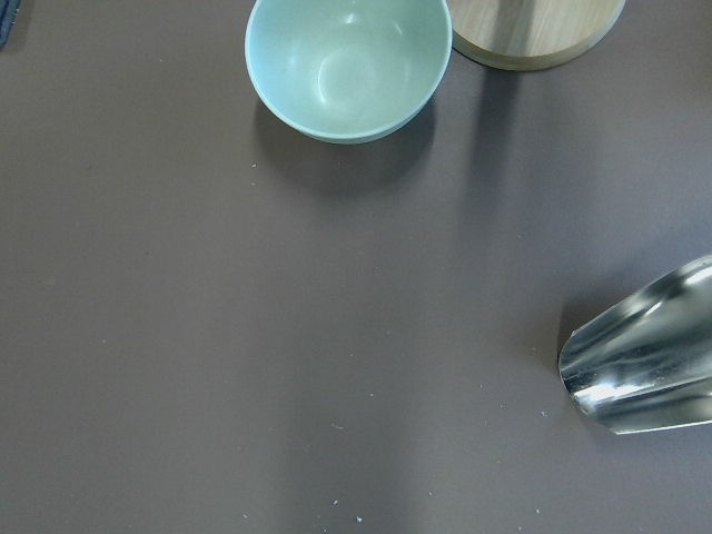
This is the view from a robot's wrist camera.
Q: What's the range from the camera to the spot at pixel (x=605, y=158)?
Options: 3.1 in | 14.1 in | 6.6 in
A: 14.1 in
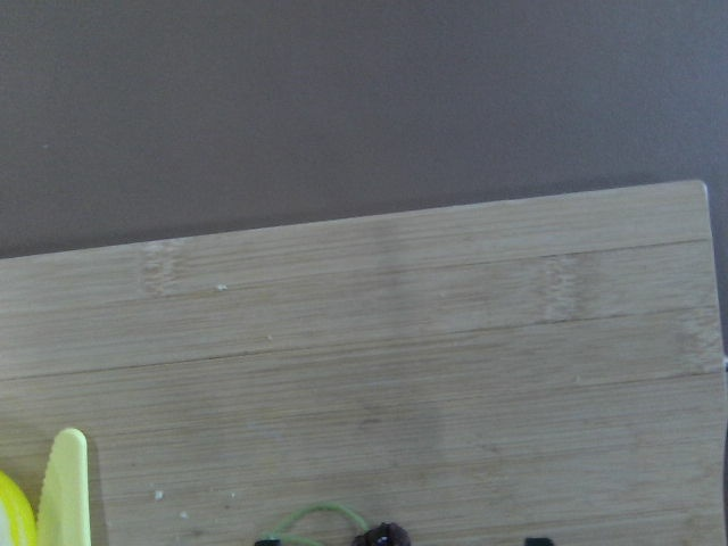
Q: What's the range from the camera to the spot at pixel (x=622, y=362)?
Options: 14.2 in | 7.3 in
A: 7.3 in
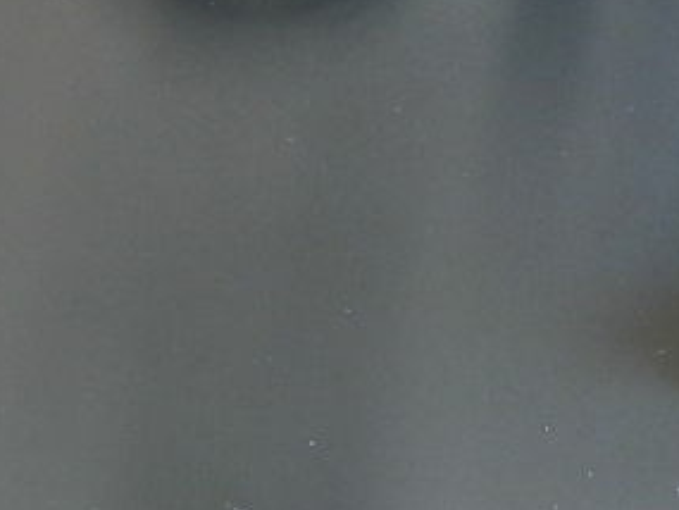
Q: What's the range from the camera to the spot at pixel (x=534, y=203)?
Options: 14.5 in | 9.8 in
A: 14.5 in
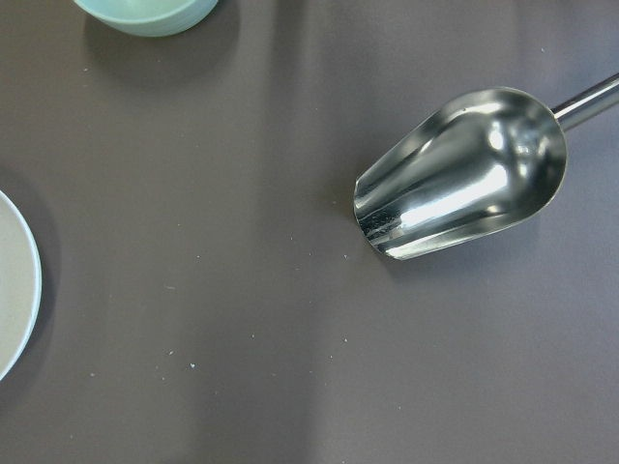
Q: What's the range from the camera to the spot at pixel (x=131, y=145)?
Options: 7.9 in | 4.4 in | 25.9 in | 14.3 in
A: 14.3 in
